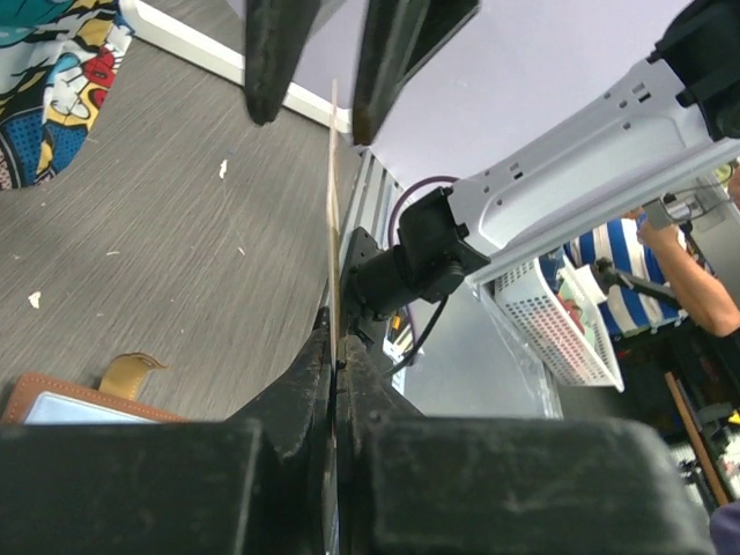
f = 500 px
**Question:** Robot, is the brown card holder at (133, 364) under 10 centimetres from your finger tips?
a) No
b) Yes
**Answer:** a)

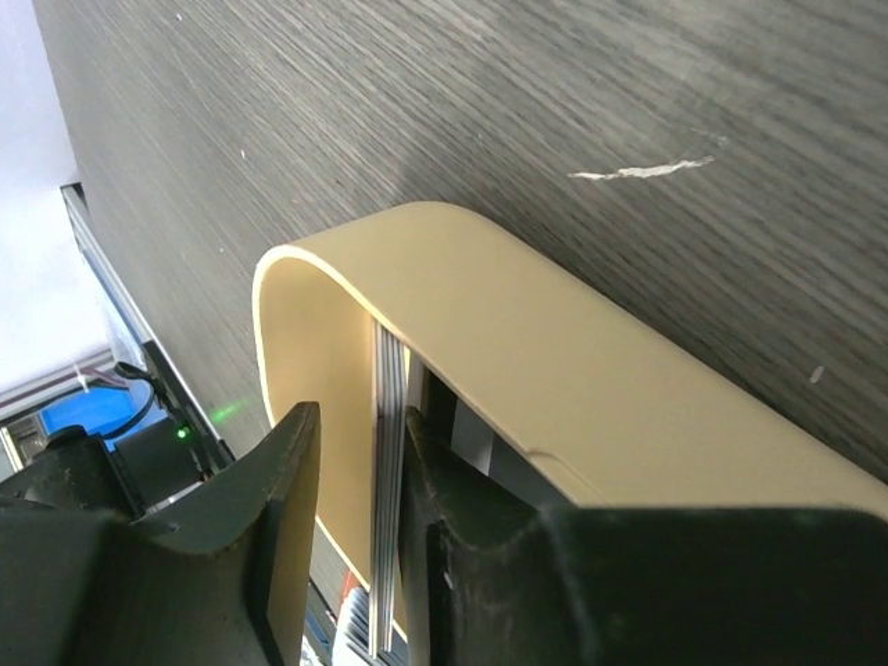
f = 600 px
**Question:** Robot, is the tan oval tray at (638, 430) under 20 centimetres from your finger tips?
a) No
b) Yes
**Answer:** b)

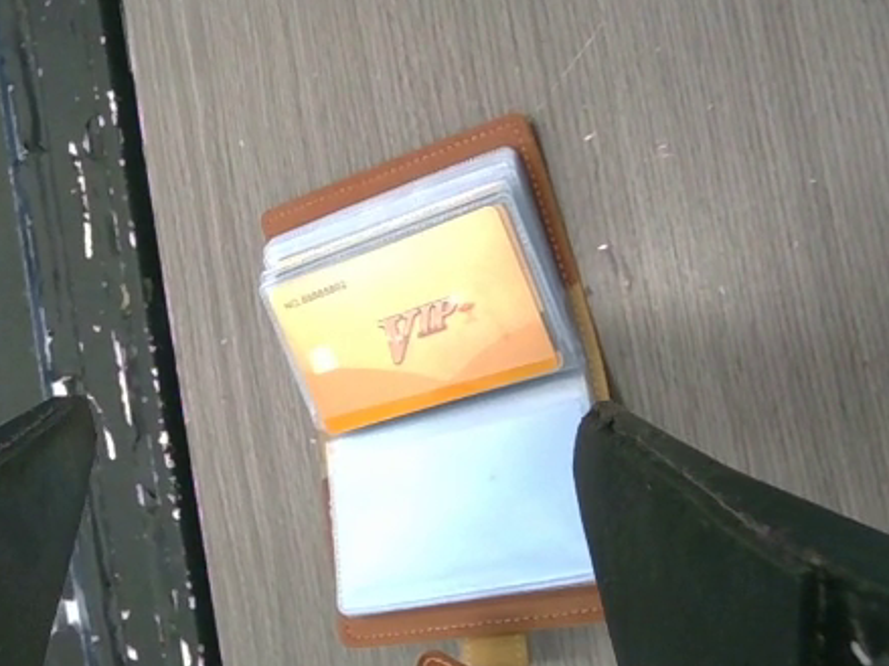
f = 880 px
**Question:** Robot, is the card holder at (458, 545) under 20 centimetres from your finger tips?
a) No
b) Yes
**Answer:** b)

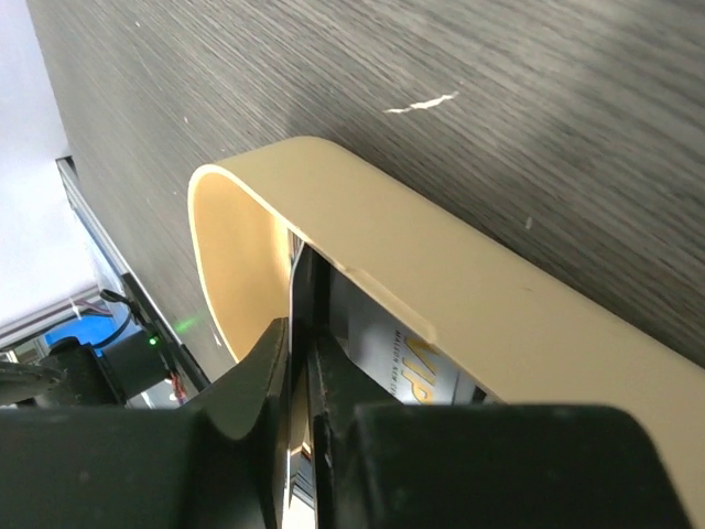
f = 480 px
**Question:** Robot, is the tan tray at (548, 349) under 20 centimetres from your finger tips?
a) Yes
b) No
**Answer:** a)

